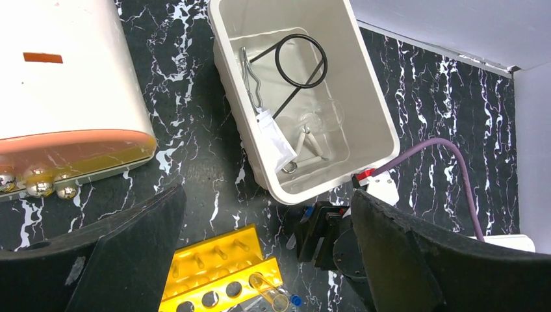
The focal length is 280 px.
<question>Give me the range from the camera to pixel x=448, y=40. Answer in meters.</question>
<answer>0.67 m</answer>
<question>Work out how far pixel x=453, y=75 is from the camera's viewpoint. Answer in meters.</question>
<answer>0.68 m</answer>
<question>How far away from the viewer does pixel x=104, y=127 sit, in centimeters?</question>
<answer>22 cm</answer>
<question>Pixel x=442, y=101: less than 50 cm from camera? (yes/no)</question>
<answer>no</answer>
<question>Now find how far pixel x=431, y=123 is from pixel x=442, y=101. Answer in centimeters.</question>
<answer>7 cm</answer>
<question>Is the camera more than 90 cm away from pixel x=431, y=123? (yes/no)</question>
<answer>no</answer>
